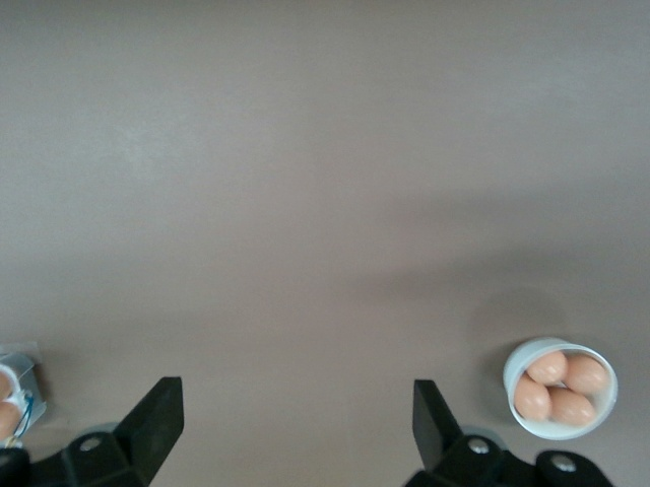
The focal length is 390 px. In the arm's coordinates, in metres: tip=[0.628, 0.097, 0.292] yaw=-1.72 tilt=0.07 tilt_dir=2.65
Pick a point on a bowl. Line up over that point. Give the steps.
Bowl: at (561, 389)
Going straight down, the gripper lands at: (321, 248)
Error right in the image ≈ 0.278 m
Error up in the image ≈ -0.165 m
Image right, in the arm's axes = (cos(yaw), sin(yaw)) = (cos(-1.72), sin(-1.72)) = (-0.149, -0.989)
Image up, in the arm's axes = (-sin(yaw), cos(yaw)) = (0.989, -0.149)
Move = error right · image right + error up · image up = 0.278 · (-0.149, -0.989) + (-0.165) · (0.989, -0.149) = (-0.205, -0.250) m
Target = tip + move = (0.628, 0.097) + (-0.205, -0.250) = (0.423, -0.153) m
Distance to move = √((-0.205)² + (-0.250)²) = 0.323 m
Lined up to begin with (within 0.02 m)? 0.323 ≥ 0.02, so no
